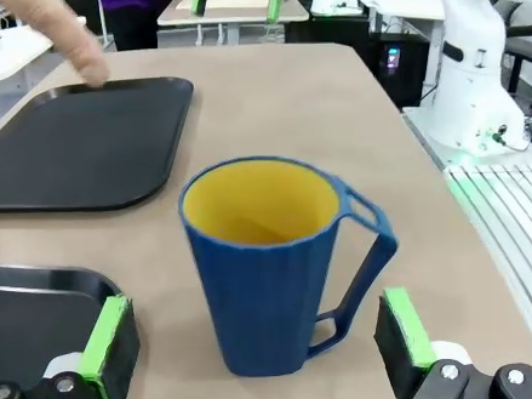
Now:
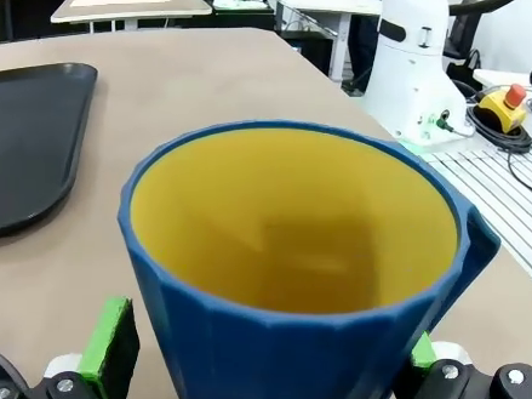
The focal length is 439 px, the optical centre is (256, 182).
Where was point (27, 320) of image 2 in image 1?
[128, 263]
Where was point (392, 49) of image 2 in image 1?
[452, 68]
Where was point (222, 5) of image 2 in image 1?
[319, 11]
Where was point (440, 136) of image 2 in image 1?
[496, 149]
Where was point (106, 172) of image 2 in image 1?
[193, 169]
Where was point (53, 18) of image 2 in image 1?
[160, 21]
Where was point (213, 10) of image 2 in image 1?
[310, 16]
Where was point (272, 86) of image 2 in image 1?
[336, 103]
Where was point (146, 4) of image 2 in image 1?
[248, 9]
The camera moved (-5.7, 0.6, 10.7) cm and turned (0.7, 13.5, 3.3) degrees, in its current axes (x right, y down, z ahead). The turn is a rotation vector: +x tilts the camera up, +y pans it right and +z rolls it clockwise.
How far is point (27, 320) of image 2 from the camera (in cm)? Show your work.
In image 1: (128, 263)
Lens distortion: too large to triangulate
Depth by eye ≈ 19.8 cm
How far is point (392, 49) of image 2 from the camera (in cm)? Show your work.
In image 1: (452, 68)
Lens distortion: too large to triangulate
Depth by eye ≈ 65.5 cm
